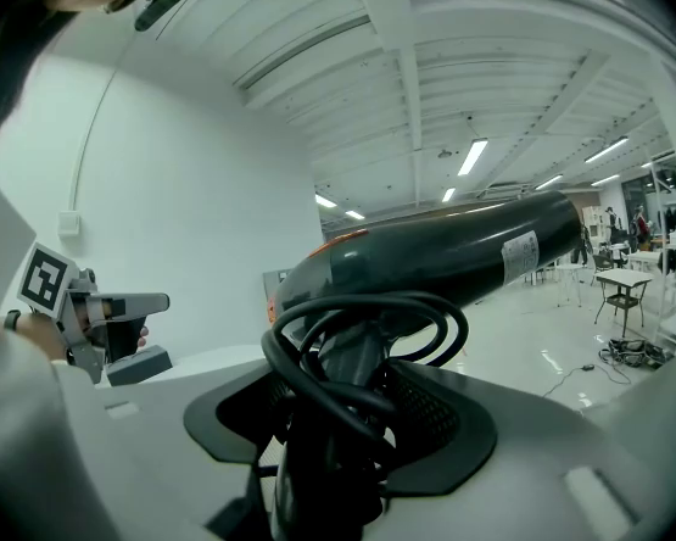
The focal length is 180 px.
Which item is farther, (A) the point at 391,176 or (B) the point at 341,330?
(A) the point at 391,176

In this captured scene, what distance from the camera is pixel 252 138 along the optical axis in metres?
1.179

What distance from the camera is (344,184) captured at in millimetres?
3573

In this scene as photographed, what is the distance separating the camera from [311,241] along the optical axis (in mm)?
1817

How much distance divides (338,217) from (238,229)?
3996mm

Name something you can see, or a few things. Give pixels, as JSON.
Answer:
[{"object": "pale label", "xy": [519, 257]}]

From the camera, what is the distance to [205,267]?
82.4 cm

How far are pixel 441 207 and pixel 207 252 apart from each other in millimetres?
5518

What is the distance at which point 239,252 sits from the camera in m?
1.035

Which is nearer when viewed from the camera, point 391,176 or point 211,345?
point 211,345

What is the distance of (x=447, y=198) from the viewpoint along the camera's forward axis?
4.228m

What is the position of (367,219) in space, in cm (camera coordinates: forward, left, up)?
(527.6, -86.0, 149.4)

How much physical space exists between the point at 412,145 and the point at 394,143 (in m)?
0.265

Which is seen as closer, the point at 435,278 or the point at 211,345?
the point at 435,278

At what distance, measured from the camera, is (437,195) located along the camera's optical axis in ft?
15.356

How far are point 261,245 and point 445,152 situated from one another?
2.723 meters

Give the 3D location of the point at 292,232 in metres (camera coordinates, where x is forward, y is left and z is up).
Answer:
(1.556, 0.392, 0.334)

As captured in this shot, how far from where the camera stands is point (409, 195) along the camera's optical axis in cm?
468.2
